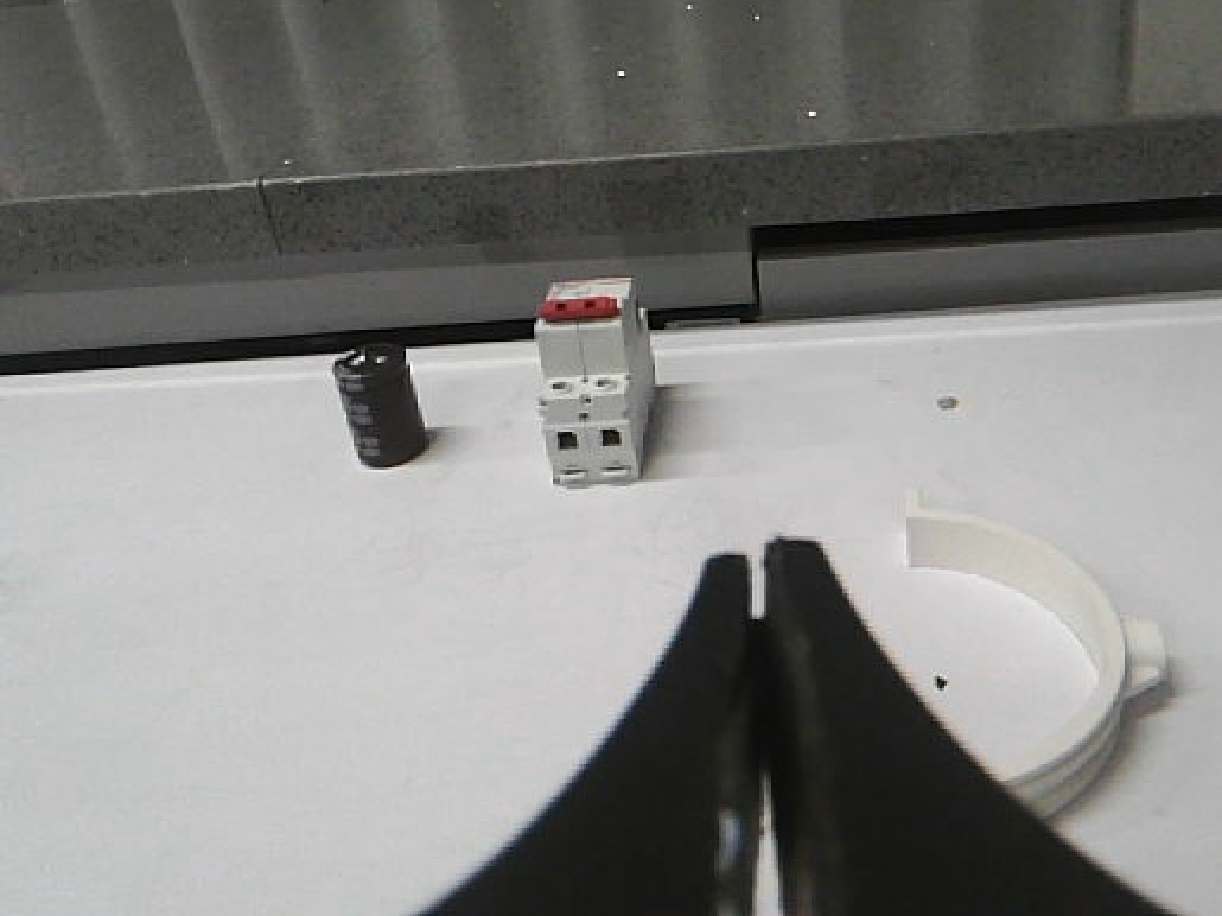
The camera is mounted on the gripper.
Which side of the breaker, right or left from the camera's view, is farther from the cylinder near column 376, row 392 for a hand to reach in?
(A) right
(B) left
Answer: A
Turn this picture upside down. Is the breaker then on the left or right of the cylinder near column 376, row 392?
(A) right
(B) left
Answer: B
